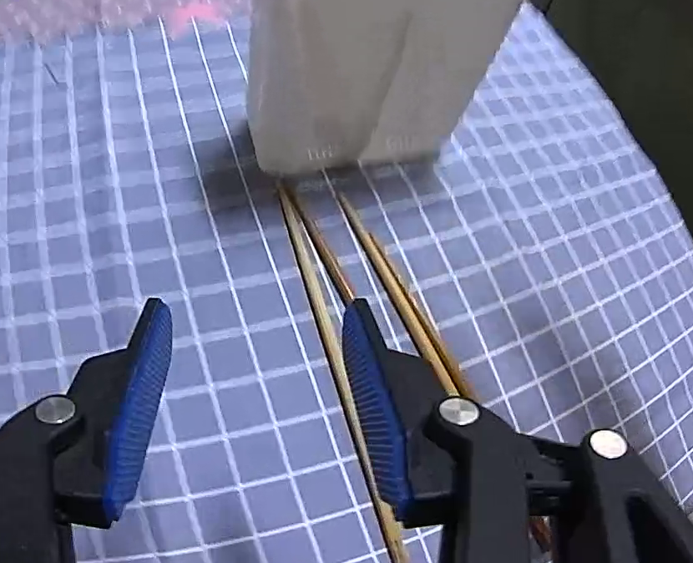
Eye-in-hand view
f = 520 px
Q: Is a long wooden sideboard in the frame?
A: Nope
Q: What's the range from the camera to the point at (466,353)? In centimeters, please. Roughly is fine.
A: 30
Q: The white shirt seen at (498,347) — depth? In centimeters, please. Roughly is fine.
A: White shirt not found
